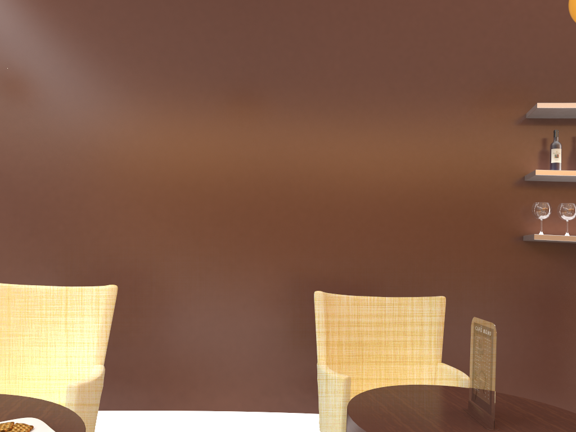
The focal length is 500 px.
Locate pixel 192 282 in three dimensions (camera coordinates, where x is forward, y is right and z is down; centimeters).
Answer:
(342, -66, 46)

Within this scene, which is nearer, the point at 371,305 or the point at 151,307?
the point at 371,305

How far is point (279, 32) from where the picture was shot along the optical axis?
361 cm

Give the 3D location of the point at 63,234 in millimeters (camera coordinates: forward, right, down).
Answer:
(3280, -1474, 124)

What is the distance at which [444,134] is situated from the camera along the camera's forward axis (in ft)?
11.8

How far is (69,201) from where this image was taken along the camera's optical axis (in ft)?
10.8

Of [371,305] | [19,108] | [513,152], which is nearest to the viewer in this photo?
[371,305]

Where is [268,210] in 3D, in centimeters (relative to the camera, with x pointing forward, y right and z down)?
(352, -14, -4)

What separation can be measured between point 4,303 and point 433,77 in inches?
120

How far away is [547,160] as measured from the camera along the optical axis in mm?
3479

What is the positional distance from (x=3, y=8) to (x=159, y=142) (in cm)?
131

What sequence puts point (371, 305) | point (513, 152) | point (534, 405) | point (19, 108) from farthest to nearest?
1. point (513, 152)
2. point (19, 108)
3. point (371, 305)
4. point (534, 405)

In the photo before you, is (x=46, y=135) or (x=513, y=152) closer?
(x=46, y=135)

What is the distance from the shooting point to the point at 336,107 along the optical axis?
3604 mm

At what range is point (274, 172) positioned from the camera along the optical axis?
3.54m

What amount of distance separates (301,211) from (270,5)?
1.51 metres

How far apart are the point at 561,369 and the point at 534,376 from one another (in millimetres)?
179

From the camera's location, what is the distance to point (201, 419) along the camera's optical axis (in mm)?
3468

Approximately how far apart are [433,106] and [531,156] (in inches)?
30.1

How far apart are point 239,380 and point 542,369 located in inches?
81.2

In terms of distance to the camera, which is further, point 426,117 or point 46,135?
point 426,117

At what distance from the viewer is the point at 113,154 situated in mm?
3373

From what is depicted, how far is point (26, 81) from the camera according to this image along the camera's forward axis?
10.8ft
